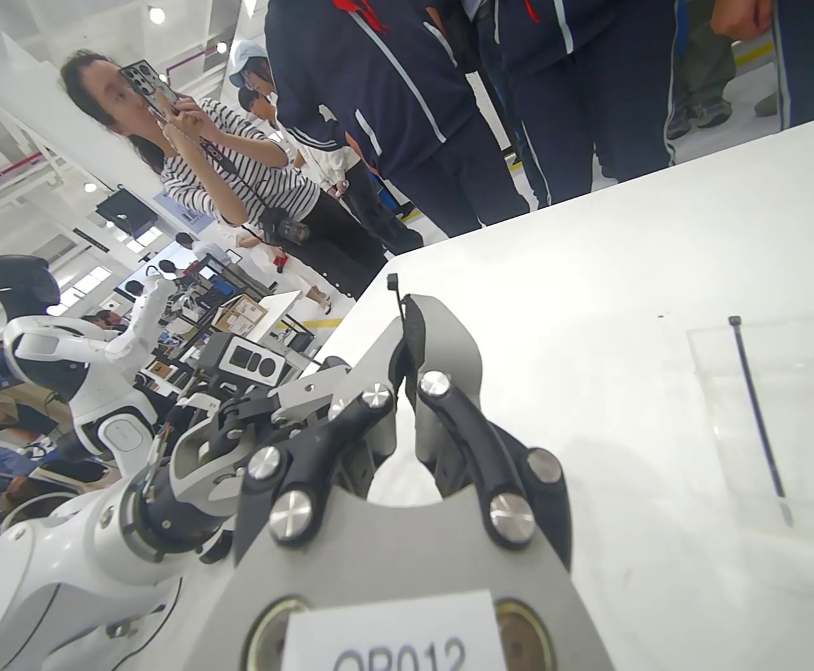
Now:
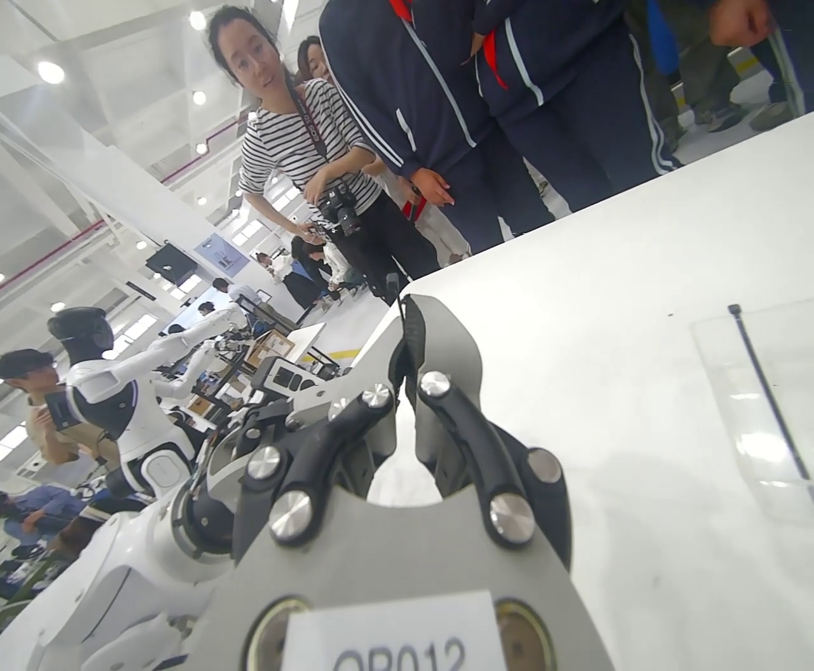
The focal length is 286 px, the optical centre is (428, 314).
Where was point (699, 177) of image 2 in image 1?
[701, 175]
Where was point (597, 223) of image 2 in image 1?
[595, 214]
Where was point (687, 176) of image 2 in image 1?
[689, 173]
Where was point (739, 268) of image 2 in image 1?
[735, 276]
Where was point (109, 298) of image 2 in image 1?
[52, 245]
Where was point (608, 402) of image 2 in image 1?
[595, 399]
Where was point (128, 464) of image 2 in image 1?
[83, 427]
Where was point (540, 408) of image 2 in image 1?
[527, 399]
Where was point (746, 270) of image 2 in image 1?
[742, 278]
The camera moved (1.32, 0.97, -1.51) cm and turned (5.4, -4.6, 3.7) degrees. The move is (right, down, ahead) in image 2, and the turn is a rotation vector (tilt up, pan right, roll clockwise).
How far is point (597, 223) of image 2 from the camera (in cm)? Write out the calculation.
In image 1: (595, 214)
Lens distortion: small
With the camera's turn undone = (595, 214) rotated by (-5.4, 4.6, -3.7) degrees = (615, 228)
Disparity in x = 615 − 597 = 18 px
Pixels from centre = 615 − 428 = 187 px
Depth = (focal length × move right − pixels from centre × move ahead) / disparity = (286 × 1.32 − 187 × (-1.51)) / 18 = (377.52 − (-282.37)) / 18 = 659.89 / 18 = 36.7 cm
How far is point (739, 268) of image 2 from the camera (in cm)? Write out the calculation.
In image 1: (735, 276)
Lens distortion: small
With the camera's turn undone = (735, 276) rotated by (-5.4, 4.6, -3.7) degrees = (782, 279)
Disparity in x = 782 − 739 = 43 px
Pixels from centre = 782 − 428 = 354 px
Depth = (focal length × move right − pixels from centre × move ahead) / disparity = (286 × 1.32 − 354 × (-1.51)) / 43 = (377.52 − (-534.54)) / 43 = 912.06 / 43 = 21.2 cm
